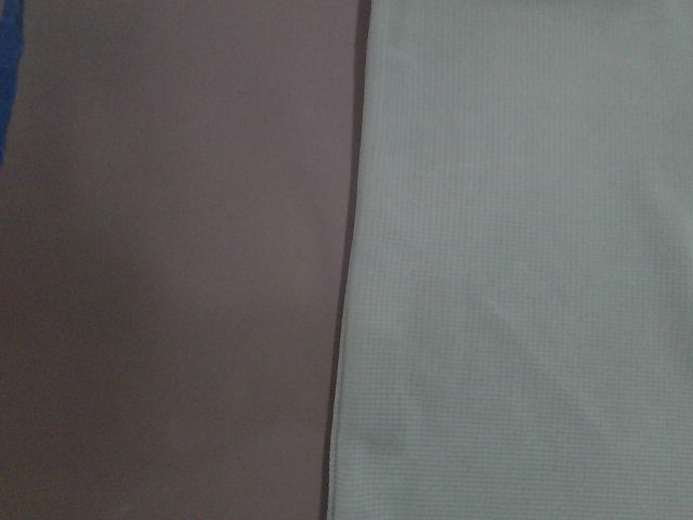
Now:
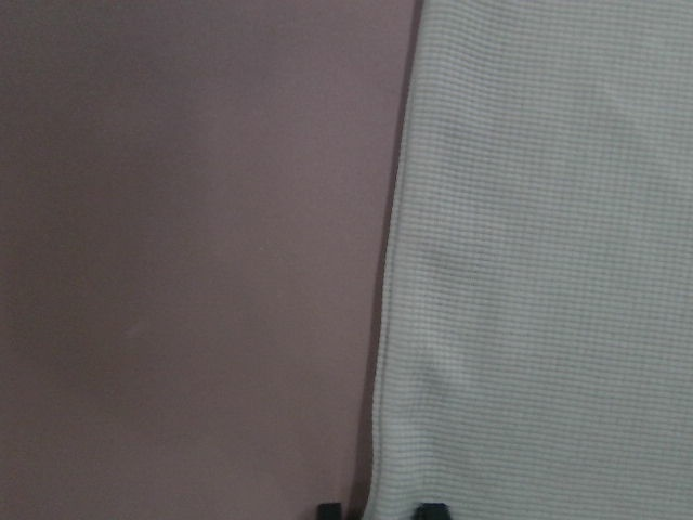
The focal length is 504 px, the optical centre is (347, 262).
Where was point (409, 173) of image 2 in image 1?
[347, 376]
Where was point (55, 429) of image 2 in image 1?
out of view
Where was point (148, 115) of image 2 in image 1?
[132, 340]
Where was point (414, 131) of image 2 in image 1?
[348, 342]
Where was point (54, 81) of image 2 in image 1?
[48, 316]
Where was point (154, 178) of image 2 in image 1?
[137, 392]
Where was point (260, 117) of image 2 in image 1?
[225, 337]
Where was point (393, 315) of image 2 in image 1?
[339, 491]
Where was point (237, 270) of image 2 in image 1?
[211, 464]
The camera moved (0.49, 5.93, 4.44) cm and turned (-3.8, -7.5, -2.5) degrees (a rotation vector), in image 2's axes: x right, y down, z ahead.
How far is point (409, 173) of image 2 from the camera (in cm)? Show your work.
Same point in image 1: (347, 376)
Lens distortion: small
Without the rotation = (347, 376) rotated by (3.8, 7.5, 2.5) degrees = (409, 343)
Shift in y = 343 − 173 = 170 px
Pixels from centre = 343 − 262 = 81 px
Depth = (focal length × move down − pixels from centre × move ahead) ÷ shift = (504 × 5.93 − 81 × 4.44) ÷ 170 = (2988.72 − 359.64) ÷ 170 = 2629.08 ÷ 170 = 15.5 cm
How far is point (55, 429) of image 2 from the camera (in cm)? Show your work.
Same point in image 1: out of view, so can't triangulate
Depth ≈ 15.7 cm
